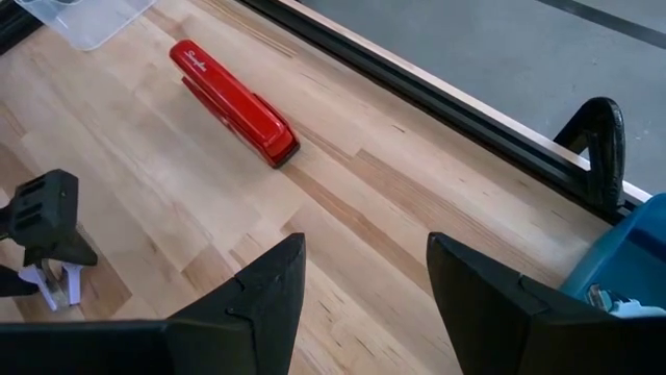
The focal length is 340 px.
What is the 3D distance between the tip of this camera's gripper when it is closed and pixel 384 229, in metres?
0.196

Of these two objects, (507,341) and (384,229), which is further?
(384,229)

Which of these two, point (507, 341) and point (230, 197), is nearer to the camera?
point (507, 341)

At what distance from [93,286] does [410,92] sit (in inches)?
14.38

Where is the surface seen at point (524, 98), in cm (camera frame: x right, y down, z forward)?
(73.1, -35.3, 131.0)

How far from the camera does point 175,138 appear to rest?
378 millimetres

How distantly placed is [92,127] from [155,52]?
0.126 metres

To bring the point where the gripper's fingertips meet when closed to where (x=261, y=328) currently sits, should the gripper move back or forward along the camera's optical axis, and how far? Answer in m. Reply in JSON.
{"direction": "back", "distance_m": 0.046}

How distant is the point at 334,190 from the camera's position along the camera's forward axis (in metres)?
0.324

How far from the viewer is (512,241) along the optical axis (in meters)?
0.281

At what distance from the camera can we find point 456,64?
4.667 feet

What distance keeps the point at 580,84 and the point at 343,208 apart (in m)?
1.421

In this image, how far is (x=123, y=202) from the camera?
1.159 feet

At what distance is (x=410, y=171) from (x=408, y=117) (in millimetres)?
61

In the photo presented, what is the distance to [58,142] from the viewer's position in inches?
15.82

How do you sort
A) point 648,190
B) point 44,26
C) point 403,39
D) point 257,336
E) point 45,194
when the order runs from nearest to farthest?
point 257,336
point 45,194
point 44,26
point 648,190
point 403,39

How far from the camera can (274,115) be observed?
0.318 m

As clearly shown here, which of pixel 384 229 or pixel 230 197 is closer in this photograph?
pixel 384 229

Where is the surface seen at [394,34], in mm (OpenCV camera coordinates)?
(256, -703, 1534)

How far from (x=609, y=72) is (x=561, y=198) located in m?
1.409

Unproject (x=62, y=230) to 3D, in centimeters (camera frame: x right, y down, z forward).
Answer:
(-20.5, 3.1, 24.6)

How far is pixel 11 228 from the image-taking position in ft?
0.778

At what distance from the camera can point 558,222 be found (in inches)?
11.08

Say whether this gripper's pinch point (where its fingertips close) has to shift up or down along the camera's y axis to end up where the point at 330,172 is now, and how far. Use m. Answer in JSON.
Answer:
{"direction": "up", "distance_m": 0.034}

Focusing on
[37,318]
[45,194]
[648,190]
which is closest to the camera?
[45,194]

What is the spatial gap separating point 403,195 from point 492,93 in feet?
4.042

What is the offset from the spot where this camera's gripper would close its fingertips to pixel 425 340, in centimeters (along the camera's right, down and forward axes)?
(5.7, 10.0, 15.3)
